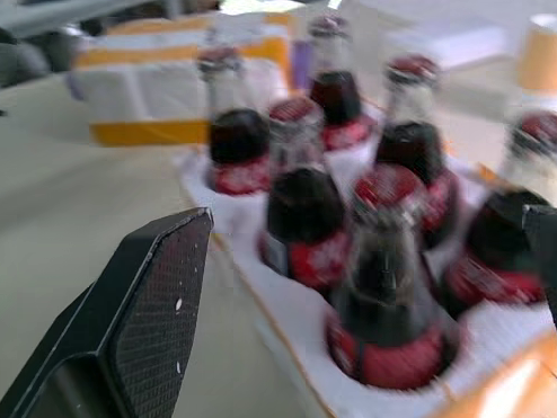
For this image, determine the depth of the surface at 196,174. (Unit: inches) Leave out the unit.
13.1

Tell me the distance from the viewpoint to the surface at 117,332. (Unit: inches) Leave out the unit.
2.4

Depth-wise, the surface at 107,85 or the surface at 235,168: which comes first?
surface at 235,168

Camera-to-surface at 178,89 range (inches)? Leave out the unit.
19.4

Determine whether the surface at 312,259 is positioned at a distance of less than 14 inches from the camera.
Yes

